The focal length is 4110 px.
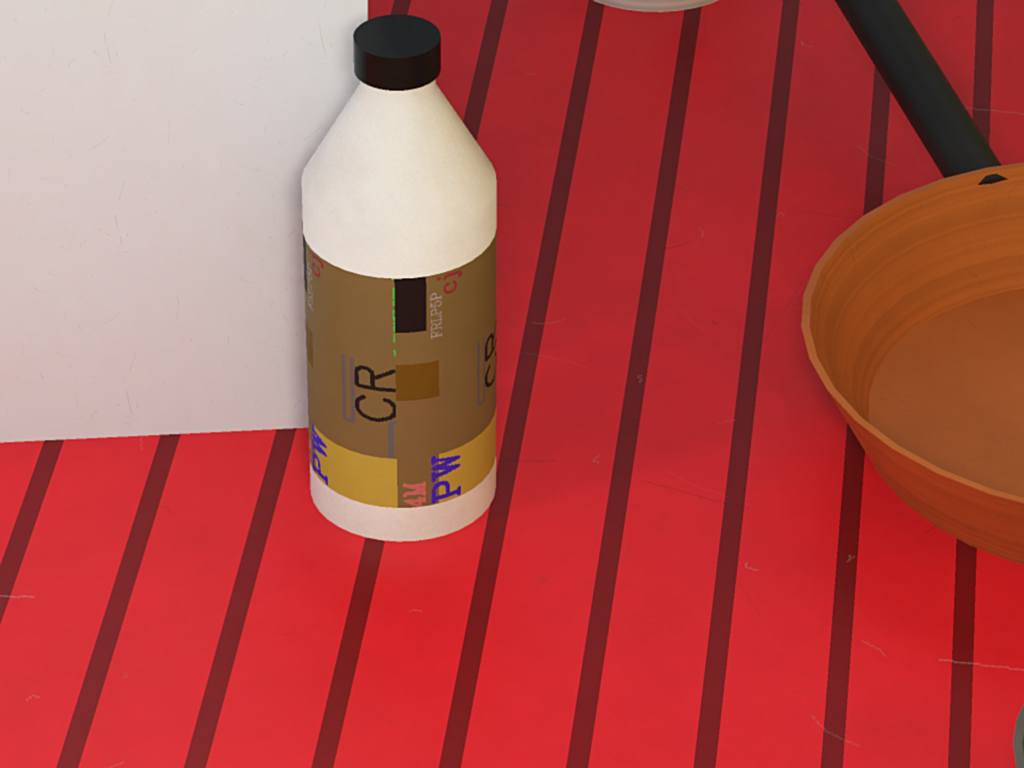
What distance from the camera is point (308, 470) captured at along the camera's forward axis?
1522 millimetres

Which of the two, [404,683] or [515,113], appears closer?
[404,683]

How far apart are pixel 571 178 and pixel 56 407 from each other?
10.60 inches

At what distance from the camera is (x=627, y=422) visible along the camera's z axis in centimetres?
154.9

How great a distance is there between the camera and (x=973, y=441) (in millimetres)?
1532

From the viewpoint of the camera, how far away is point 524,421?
1.549 meters

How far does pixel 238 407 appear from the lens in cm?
153.7

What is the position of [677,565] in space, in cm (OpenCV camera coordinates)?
(5.9, 6.5, 147.6)

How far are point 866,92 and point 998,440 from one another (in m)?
0.262

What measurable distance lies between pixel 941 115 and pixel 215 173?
0.321 meters

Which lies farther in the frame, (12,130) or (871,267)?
(871,267)

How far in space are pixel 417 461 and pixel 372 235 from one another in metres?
0.096

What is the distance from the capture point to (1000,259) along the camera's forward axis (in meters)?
1.615

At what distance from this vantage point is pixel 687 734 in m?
1.398

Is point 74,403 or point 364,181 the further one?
point 74,403

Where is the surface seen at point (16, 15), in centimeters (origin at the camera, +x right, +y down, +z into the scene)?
(-17.3, -12.9, 143.4)

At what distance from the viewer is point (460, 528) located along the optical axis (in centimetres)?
149.3

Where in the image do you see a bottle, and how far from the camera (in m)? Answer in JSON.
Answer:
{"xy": [400, 299], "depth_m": 1.427}
